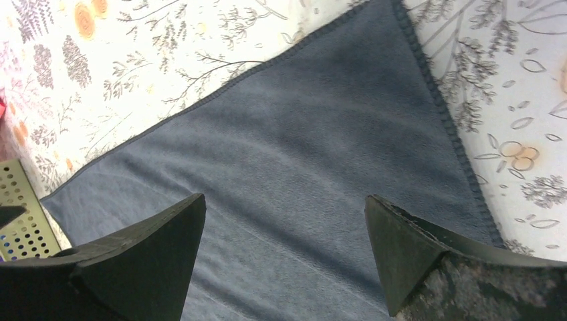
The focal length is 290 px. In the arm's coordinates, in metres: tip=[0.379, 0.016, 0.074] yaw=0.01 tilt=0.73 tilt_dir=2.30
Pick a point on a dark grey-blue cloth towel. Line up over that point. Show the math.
Dark grey-blue cloth towel: pixel (319, 133)
Going straight down, the gripper lands at: (336, 157)
Error right in the image ≈ -0.014 m
Error up in the image ≈ 0.016 m
Image right, in the arm's axes = (cos(yaw), sin(yaw)) = (cos(0.01), sin(0.01)) = (1.000, 0.010)
Image up, in the arm's axes = (-sin(yaw), cos(yaw)) = (-0.010, 1.000)
Move = error right × image right + error up × image up = -0.014 × (1.000, 0.010) + 0.016 × (-0.010, 1.000) = (-0.014, 0.016) m
Target = tip + move = (0.379, 0.016) + (-0.014, 0.016) = (0.365, 0.032) m
Length of the move = √((-0.014)² + 0.016²) = 0.021 m
Already lined up (within 0.02 m)? 0.021 ≥ 0.02, so no
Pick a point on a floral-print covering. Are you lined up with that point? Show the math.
Floral-print covering: pixel (109, 63)
Going straight down, the gripper lands at: (336, 157)
Error right in the image ≈ -0.266 m
Error up in the image ≈ 0.062 m
Image right, in the arm's axes = (cos(yaw), sin(yaw)) = (cos(0.01), sin(0.01)) = (1.000, 0.010)
Image up, in the arm's axes = (-sin(yaw), cos(yaw)) = (-0.010, 1.000)
Move = error right × image right + error up × image up = -0.266 × (1.000, 0.010) + 0.062 × (-0.010, 1.000) = (-0.267, 0.059) m
Target = tip + move = (0.379, 0.016) + (-0.267, 0.059) = (0.112, 0.075) m
Length of the move = √((-0.267)² + 0.059²) = 0.273 m
Lined up (within 0.02 m)? 0.273 ≥ 0.02, so no
